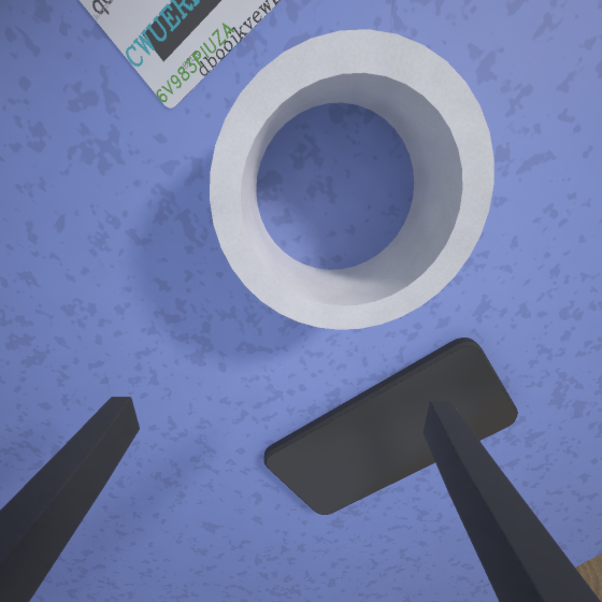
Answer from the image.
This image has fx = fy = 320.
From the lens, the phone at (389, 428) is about 7.9 inches away.
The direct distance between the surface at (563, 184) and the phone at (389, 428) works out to 6.3 inches.
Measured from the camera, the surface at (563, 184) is 6.1 inches away.
